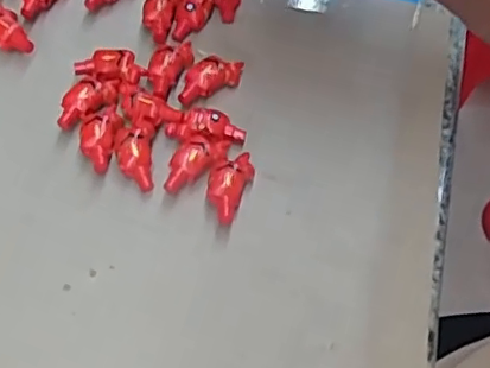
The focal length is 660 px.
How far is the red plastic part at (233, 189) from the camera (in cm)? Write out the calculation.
Edge pixels: (249, 154), (217, 220)
True size ≈ 3.5 cm
Size in the image = sqrt((249 - 217)^2 + (220 - 154)^2) = 73 px
Depth = focal length * true size / size in the image = 660 * 3.5 / 73 = 31.6 cm
